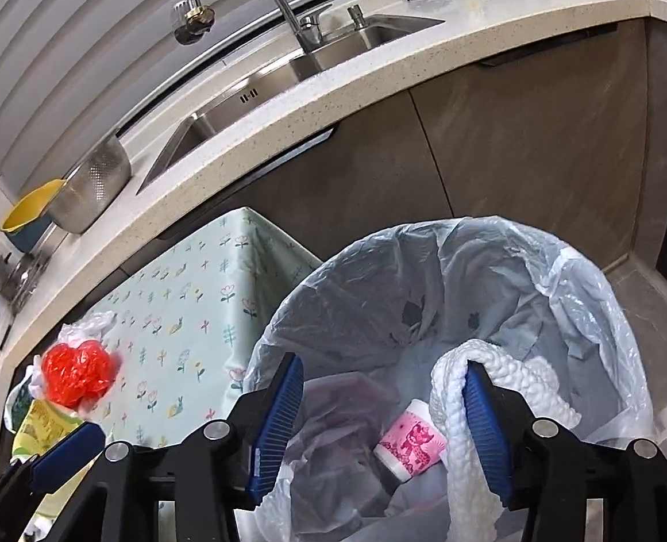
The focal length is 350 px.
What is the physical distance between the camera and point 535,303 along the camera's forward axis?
0.239 metres

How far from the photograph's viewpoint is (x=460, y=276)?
0.910 feet

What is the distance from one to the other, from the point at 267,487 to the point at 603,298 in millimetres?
189

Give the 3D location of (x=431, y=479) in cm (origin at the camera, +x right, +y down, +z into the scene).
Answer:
(10.0, 22.7, 32.9)

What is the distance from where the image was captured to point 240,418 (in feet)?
0.282

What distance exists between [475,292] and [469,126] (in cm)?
28.9

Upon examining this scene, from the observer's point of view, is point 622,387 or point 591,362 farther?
point 591,362

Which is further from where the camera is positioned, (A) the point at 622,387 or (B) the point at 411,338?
(B) the point at 411,338

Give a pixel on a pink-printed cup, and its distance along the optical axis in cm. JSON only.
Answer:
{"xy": [413, 439], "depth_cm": 35.3}

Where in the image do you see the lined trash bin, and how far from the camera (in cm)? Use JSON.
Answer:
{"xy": [596, 288], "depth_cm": 16.2}

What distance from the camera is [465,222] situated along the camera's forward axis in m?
0.233

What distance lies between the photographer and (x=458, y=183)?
0.516 metres

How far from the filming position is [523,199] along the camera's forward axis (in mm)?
560

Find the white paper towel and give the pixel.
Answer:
(458, 461)

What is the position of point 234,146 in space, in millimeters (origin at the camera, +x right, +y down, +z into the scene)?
(-125, -152, 411)

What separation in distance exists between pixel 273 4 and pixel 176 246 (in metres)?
0.737

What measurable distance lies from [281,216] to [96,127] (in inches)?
32.97

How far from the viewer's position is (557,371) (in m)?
0.247

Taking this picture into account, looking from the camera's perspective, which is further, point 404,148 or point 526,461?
point 404,148

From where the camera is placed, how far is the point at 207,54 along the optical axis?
807mm
